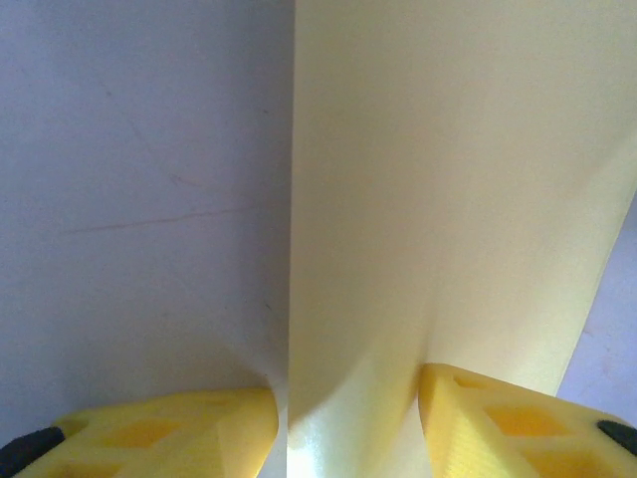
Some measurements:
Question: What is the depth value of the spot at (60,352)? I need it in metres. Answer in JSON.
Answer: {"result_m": 0.058}

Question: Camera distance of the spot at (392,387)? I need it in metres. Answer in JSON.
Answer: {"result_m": 0.090}

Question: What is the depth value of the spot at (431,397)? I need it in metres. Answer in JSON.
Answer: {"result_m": 0.083}

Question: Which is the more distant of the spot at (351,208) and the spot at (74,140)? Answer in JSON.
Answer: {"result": "spot at (351,208)"}

